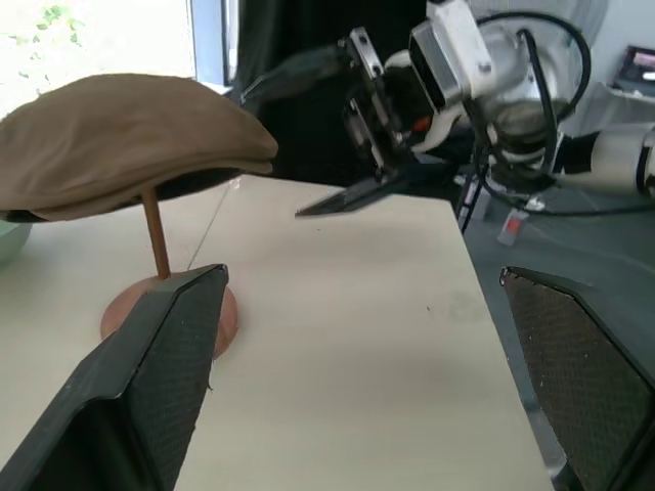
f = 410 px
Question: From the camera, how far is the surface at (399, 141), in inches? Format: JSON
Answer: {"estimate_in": 11.6}

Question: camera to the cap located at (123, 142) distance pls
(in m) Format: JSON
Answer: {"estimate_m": 0.262}

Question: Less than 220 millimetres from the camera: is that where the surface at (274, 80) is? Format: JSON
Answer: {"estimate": false}

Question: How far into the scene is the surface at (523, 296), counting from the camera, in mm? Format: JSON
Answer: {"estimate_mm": 93}

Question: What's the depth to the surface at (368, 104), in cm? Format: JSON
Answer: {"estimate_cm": 29.2}

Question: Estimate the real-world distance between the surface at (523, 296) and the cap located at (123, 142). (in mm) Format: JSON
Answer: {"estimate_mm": 259}

